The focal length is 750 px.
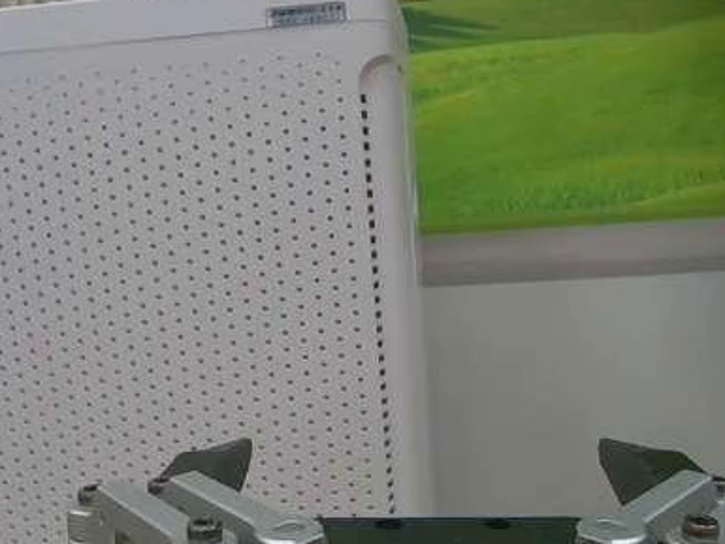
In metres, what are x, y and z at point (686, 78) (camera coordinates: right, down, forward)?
(0.478, -0.286, 1.081)

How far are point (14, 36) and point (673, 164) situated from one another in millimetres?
889

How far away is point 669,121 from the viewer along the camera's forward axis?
3.588 feet

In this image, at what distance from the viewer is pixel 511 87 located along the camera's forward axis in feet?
3.672

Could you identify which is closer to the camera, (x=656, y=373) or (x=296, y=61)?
(x=296, y=61)

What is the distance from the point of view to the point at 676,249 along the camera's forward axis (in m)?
1.121

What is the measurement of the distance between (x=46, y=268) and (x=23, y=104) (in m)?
0.151

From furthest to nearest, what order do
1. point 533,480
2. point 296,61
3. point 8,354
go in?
point 533,480, point 8,354, point 296,61

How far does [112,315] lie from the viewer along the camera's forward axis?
70.8 cm

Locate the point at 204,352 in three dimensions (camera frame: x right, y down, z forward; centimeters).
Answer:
(-14.8, 7.6, 70.2)

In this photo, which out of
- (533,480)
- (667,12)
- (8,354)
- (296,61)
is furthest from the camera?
(533,480)

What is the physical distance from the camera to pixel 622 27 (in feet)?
3.552

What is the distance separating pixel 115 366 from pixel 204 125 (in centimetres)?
24.5

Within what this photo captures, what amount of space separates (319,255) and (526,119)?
577mm

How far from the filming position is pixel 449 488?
1228 mm

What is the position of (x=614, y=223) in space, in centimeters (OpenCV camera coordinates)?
(38.8, -7.4, 112.8)

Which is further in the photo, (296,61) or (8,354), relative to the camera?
(8,354)

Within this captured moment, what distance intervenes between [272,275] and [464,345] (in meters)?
0.579

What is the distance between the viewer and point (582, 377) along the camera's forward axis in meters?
1.173

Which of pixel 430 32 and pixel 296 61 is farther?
pixel 430 32

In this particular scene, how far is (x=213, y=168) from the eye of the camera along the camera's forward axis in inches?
26.51

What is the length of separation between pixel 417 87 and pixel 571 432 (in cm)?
60.1

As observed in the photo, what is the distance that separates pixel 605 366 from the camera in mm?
1165
